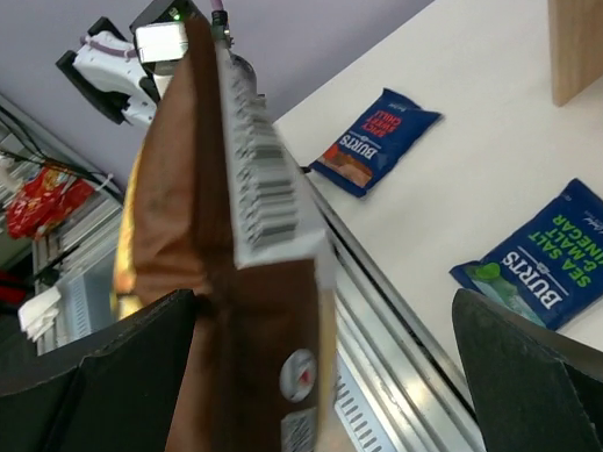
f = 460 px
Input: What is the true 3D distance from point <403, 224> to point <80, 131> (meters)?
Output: 0.598 meters
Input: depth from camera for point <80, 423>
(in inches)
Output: 3.2 inches
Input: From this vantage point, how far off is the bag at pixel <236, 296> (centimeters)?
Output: 14.5 centimeters
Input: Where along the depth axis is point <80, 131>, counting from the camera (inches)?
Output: 33.0 inches
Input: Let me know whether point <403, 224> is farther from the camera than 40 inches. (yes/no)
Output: No
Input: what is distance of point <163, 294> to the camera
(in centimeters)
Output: 15.0 centimeters
